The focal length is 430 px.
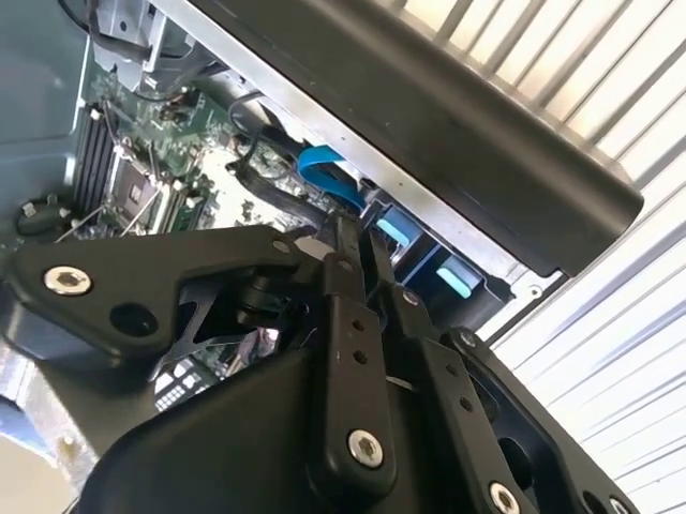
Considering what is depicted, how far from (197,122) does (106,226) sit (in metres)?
0.199

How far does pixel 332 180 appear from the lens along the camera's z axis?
0.730 ft

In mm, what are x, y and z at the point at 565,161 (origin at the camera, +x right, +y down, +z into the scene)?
(73, -31, 138)

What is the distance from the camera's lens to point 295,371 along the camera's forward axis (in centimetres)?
8.2

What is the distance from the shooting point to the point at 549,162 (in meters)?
0.138

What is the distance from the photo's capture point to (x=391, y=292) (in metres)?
0.126

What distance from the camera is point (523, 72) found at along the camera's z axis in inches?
10.96

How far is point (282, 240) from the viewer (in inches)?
4.63

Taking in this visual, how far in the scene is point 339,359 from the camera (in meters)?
0.081

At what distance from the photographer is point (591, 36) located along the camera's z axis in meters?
0.255

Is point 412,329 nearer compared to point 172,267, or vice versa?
point 172,267

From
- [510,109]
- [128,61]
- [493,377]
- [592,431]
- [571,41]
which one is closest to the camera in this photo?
[493,377]

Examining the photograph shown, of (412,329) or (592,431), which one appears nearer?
(412,329)

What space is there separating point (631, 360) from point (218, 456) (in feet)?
1.128

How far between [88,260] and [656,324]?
34.8 centimetres

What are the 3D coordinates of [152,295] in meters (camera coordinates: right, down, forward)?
(-0.034, 0.007, 0.076)

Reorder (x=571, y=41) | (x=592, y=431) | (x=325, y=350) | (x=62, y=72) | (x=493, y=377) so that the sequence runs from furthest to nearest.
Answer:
(x=62, y=72) > (x=592, y=431) > (x=571, y=41) > (x=493, y=377) > (x=325, y=350)

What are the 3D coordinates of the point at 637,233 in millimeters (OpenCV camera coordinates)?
(199, -14, 282)

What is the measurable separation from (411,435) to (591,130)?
0.270 meters

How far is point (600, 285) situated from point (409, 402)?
27.7cm

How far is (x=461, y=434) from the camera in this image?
75 mm

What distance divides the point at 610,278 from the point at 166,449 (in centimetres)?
32.4

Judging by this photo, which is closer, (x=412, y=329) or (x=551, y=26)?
(x=412, y=329)
